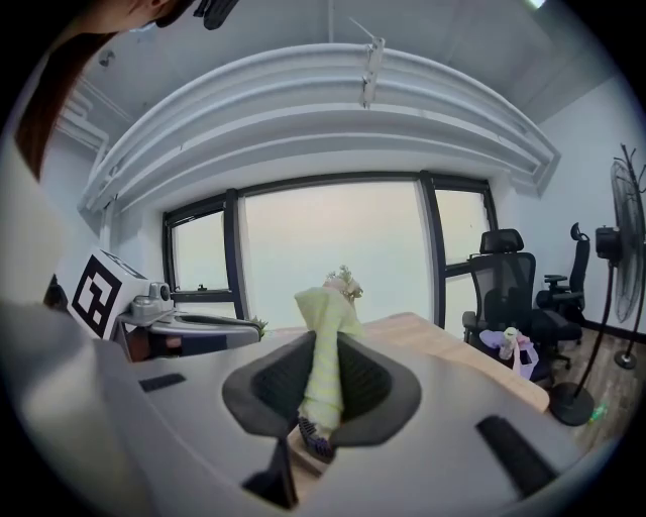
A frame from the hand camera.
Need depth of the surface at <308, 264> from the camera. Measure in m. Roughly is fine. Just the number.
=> 1.21
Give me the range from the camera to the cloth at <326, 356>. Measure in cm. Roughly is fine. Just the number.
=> 9
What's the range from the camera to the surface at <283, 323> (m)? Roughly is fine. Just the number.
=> 1.23
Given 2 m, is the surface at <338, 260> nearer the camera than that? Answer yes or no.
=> yes
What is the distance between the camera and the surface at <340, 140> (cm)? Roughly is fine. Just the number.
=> 85
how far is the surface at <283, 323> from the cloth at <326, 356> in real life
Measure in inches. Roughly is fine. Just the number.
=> 51
